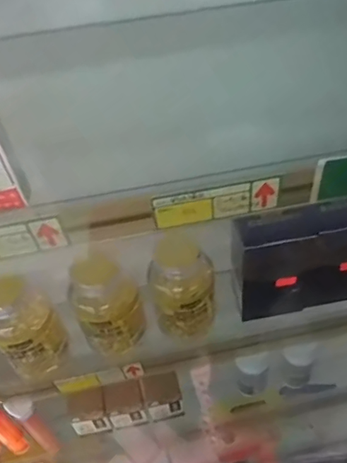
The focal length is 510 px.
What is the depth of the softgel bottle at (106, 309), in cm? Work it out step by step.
Edge pixels: (85, 255), (128, 351)
Actual span ≈ 10.5 cm
Apparent span = √((128 - 85)² + (351 - 255)²) = 105 px
Distance from the camera = focal length · actual span / apparent span = 510 · 10.5 / 105 = 51.0 cm
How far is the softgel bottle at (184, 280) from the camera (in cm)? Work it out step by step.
Edge pixels: (180, 234), (184, 338)
Actual span ≈ 10.6 cm
Apparent span = √((184 - 180)² + (338 - 234)²) = 104 px
Distance from the camera = focal length · actual span / apparent span = 510 · 10.6 / 104 = 52.0 cm
